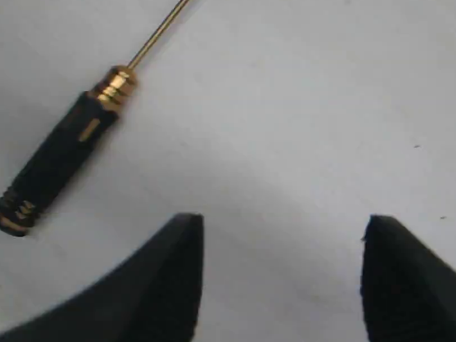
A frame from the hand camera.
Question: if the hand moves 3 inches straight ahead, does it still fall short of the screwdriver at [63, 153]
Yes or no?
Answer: Yes

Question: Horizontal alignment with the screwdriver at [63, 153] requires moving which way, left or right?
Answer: Left

